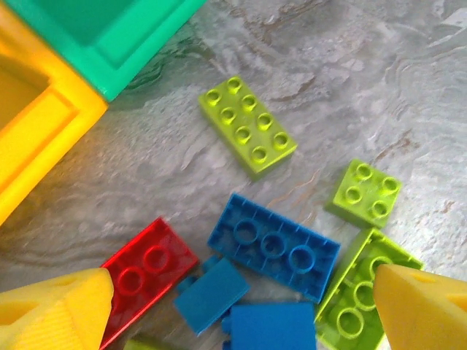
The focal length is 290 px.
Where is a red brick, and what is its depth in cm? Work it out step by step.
Location: (146, 266)
Opposite edges: (108, 259), (151, 306)
Apparent span = sqrt((151 - 108)^2 + (306 - 259)^2) = 64 px
Real span: about 3.3 cm
Depth = focal length * real span / apparent span = 290 * 3.3 / 64 = 15.0 cm
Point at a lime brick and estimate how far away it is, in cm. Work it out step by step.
Location: (246, 125)
Opposite edges: (216, 86), (276, 163)
Apparent span = sqrt((276 - 216)^2 + (163 - 86)^2) = 98 px
Real span: about 6.4 cm
Depth = focal length * real span / apparent span = 290 * 6.4 / 98 = 18.9 cm
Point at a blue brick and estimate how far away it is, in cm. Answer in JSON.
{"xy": [273, 244], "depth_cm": 15.6}
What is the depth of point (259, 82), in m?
0.210
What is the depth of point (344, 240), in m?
0.174
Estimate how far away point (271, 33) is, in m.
0.226
